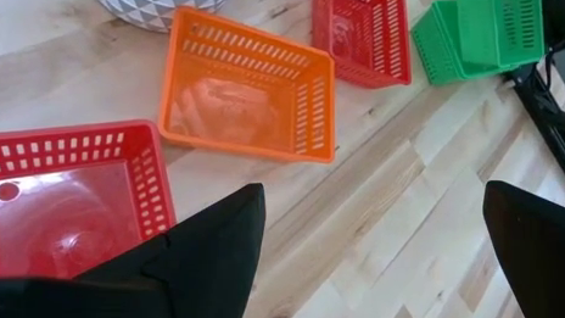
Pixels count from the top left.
1. In gripper-forward terms, how far away is the orange basket near x=250, y=81 from the tips?
[1] 300 mm
[2] 203 mm
[3] 441 mm
[4] 649 mm
[1] 300 mm
2. Do I correct left or right to get aligned with the orange basket near x=250, y=81?
[1] left
[2] right
[1] left
